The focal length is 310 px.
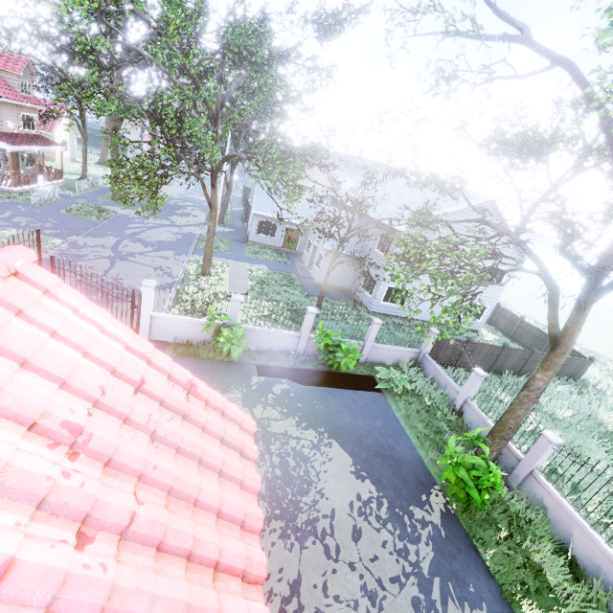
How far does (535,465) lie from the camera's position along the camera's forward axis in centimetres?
1002

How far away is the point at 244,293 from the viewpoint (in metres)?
18.8

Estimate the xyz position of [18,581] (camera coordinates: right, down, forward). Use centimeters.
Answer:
(-192, 184, 204)

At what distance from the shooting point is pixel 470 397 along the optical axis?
13.0 meters

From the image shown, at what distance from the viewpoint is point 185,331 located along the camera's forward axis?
1278cm

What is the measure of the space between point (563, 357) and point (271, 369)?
33.1 ft

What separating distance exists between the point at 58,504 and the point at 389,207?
23.2 metres

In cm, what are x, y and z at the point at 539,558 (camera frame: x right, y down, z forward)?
(640, 692, 841)

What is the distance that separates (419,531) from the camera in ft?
27.6

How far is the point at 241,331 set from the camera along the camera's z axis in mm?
11391

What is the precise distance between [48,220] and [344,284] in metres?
21.2

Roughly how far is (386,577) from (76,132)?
5722 cm

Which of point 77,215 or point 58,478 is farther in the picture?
point 77,215

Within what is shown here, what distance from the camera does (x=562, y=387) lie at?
59.7 feet

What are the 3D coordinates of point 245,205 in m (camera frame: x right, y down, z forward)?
(-8.46, -14.05, 42.62)

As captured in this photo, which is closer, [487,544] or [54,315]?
[54,315]

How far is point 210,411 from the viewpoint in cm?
506

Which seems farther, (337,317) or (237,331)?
(337,317)

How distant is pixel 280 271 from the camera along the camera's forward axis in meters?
24.5

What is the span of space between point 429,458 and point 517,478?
9.38 feet

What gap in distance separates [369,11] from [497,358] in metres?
17.1

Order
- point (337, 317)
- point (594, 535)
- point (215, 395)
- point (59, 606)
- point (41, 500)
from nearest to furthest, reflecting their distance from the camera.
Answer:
1. point (59, 606)
2. point (41, 500)
3. point (215, 395)
4. point (594, 535)
5. point (337, 317)

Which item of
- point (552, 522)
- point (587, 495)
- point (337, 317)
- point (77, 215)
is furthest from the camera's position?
point (77, 215)
